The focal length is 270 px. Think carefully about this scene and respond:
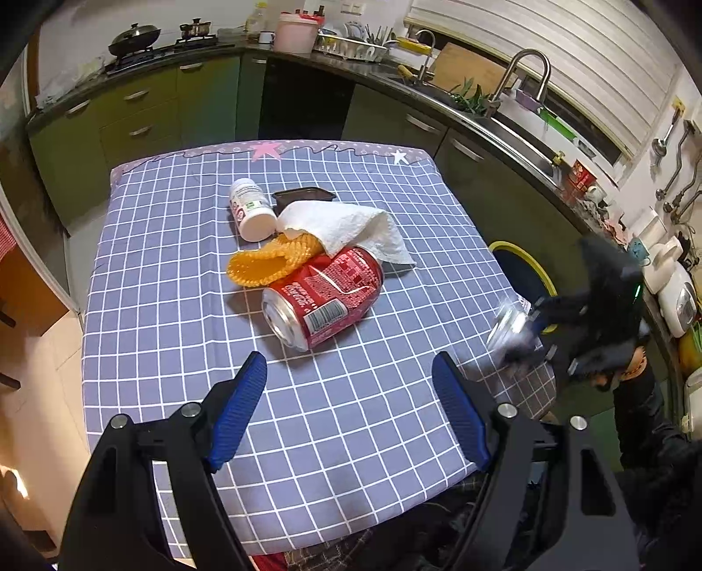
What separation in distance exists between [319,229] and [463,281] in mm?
237

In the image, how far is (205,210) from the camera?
0.322 meters

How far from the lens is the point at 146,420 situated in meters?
0.172

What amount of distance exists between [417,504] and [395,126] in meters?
1.004

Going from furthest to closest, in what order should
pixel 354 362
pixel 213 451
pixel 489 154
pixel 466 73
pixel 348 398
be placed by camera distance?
1. pixel 466 73
2. pixel 489 154
3. pixel 354 362
4. pixel 348 398
5. pixel 213 451

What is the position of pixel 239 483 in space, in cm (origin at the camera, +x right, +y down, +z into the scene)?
(-9.1, 16.4, 16.9)

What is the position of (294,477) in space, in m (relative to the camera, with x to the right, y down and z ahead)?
(-0.046, 0.161, 0.185)

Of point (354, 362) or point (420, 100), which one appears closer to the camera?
point (354, 362)

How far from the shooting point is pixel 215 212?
324mm

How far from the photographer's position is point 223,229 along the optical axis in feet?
1.024

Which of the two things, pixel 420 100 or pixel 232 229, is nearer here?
pixel 232 229

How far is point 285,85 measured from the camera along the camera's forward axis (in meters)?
1.003

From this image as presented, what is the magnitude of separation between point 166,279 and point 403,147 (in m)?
0.509

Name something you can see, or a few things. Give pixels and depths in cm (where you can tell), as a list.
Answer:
- white pill bottle [250, 211]: 28.2 cm
- wrapper [512, 328]: 22.8 cm
- small black tray [302, 196]
- white paper towel [346, 227]: 25.2 cm
- red soda can [325, 303]: 22.4 cm

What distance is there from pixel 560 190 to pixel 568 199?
39 mm

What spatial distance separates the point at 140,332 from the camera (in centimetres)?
21.5

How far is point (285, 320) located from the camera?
21.0 centimetres

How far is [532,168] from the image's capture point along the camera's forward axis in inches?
24.55
